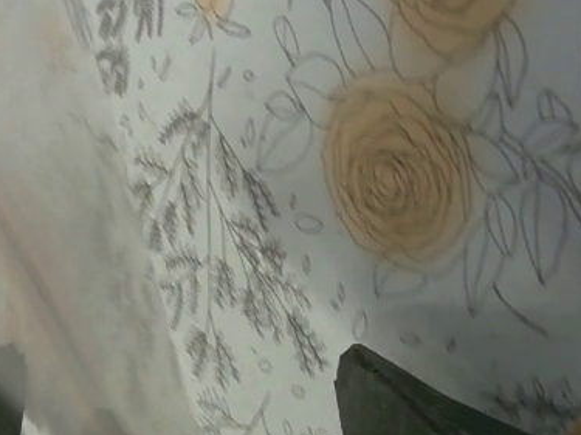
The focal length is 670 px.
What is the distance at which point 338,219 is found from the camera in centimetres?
15.8

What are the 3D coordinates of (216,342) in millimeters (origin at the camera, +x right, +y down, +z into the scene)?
(-25, 42, 223)

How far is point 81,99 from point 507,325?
0.185 meters

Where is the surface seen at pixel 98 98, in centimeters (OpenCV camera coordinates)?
(-7.0, -4.4, 24.2)

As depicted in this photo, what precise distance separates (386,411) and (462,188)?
43mm

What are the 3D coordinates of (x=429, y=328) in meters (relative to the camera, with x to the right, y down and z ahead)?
(0.029, 0.024, 0.145)

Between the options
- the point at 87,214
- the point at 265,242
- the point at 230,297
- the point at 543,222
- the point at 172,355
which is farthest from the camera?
the point at 87,214

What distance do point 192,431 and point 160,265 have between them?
70 mm

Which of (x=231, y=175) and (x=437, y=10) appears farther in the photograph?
(x=231, y=175)

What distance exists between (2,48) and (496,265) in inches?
10.62

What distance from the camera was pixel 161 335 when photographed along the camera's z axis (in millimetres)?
256

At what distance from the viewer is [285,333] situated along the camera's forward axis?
0.616 ft

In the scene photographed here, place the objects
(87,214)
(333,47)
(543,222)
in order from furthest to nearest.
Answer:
(87,214) → (333,47) → (543,222)

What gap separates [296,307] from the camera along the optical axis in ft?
0.590

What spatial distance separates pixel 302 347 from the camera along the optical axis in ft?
0.598

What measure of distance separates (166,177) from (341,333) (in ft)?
0.273

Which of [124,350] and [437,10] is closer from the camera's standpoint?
[437,10]

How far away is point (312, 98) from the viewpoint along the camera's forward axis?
0.153m

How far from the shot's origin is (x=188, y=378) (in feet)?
0.813

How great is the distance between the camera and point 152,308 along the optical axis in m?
0.256

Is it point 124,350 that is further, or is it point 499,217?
point 124,350

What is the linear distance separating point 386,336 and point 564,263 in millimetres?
48

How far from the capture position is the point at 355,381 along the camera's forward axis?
5.47 inches
